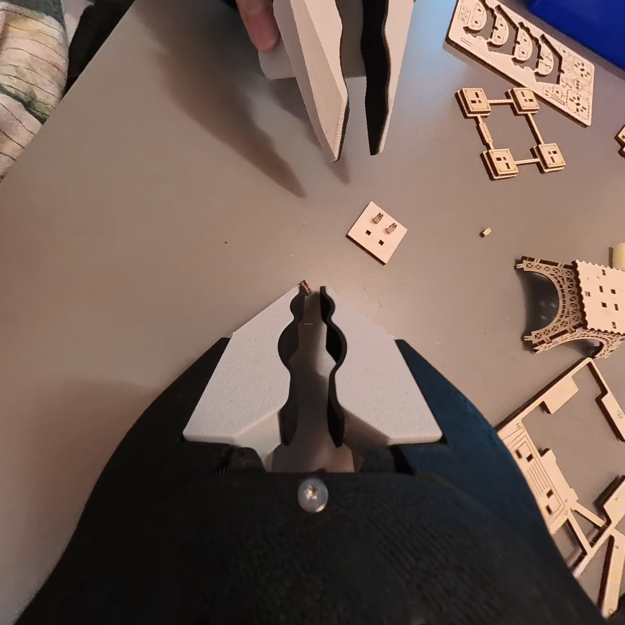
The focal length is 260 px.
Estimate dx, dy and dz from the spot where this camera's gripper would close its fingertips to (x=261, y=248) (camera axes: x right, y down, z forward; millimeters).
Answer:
(-30, -23, 2)

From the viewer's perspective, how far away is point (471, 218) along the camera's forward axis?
198mm

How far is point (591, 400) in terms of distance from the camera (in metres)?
0.191

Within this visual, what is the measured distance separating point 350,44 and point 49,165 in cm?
17.3

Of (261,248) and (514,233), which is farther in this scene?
(514,233)

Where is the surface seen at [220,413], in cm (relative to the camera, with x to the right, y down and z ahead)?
(-2.4, 2.7, 6.9)

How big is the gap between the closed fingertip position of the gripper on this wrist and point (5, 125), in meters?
0.213

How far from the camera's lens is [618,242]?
0.233 metres

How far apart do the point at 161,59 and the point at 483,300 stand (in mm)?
263

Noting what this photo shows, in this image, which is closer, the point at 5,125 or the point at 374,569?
the point at 374,569

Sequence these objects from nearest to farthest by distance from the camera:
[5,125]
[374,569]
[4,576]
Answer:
[374,569] < [4,576] < [5,125]

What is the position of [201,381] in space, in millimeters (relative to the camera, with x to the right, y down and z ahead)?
(-33, 20, 78)

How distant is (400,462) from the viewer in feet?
0.198

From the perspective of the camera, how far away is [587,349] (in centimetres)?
19.9

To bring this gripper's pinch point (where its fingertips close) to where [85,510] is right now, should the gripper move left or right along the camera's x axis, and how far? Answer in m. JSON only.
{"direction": "left", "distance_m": 0.044}

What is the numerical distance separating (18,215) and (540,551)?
22.0 cm

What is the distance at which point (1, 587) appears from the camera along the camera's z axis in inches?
3.99

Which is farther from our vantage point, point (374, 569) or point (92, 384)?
point (92, 384)

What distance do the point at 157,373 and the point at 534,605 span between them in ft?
0.467

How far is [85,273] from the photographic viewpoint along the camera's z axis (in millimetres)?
130

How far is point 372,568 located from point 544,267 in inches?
8.80

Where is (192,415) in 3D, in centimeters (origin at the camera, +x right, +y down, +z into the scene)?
(-3.1, 2.7, 6.8)

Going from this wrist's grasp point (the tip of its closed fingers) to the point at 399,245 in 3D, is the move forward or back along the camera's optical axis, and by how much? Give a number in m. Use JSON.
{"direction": "forward", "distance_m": 0.026}

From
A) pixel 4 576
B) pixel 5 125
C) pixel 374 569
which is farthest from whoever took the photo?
pixel 5 125

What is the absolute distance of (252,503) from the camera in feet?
0.159

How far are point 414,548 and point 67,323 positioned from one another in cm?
15.9

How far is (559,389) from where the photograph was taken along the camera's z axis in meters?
0.180
